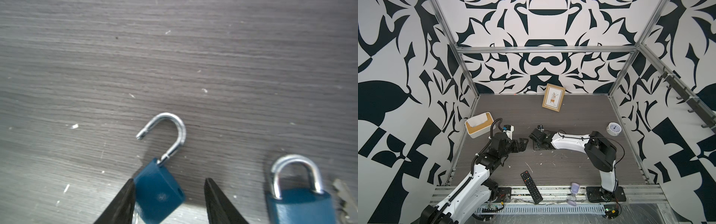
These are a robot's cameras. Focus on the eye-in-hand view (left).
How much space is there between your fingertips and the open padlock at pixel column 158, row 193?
0.011 metres
